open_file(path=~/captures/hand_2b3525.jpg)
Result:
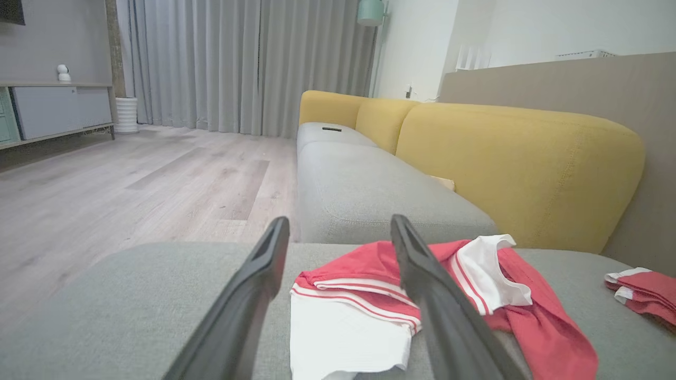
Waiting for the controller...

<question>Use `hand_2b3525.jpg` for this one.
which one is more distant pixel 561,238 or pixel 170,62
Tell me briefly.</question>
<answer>Out of pixel 561,238 and pixel 170,62, the one further from the camera is pixel 170,62.</answer>
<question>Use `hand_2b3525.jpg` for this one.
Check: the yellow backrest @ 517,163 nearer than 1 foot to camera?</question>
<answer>No.</answer>
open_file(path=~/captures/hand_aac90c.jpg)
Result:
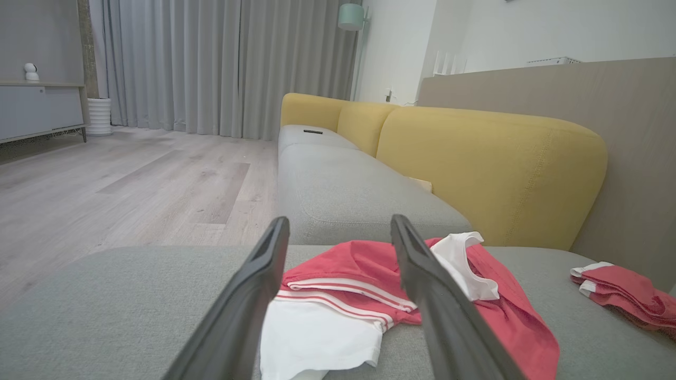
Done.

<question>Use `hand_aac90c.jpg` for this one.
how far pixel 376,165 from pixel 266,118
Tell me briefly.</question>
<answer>Going straight from pixel 376,165 to pixel 266,118 covers 9.0 feet.</answer>
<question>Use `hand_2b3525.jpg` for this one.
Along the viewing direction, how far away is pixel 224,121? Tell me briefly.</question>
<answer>From the lens, pixel 224,121 is about 11.3 feet away.</answer>
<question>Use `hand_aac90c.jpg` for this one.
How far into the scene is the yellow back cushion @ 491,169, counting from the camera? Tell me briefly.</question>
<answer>Looking through the camera, the yellow back cushion @ 491,169 is about 2.7 feet away.</answer>
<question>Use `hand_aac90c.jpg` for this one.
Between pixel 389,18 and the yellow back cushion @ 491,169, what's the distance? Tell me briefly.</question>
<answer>Measured point to point, pixel 389,18 and the yellow back cushion @ 491,169 are 7.7 feet apart.</answer>
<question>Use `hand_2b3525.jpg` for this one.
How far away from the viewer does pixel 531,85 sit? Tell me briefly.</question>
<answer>From the lens, pixel 531,85 is about 3.6 feet away.</answer>
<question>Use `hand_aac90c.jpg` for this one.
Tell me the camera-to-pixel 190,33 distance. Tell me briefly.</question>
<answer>Relative to the camera, pixel 190,33 sits at a depth of 9.8 feet.</answer>
